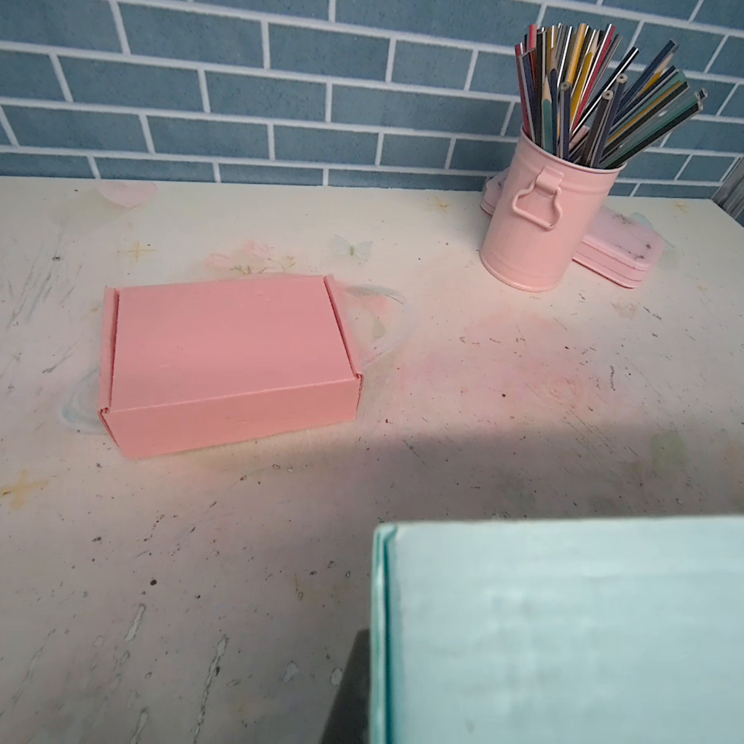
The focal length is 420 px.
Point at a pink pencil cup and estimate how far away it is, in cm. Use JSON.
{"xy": [553, 192], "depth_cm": 35.5}
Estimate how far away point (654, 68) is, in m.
0.338
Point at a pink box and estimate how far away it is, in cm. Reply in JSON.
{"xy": [227, 360], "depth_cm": 26.5}
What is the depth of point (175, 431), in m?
0.256
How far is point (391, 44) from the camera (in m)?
0.431
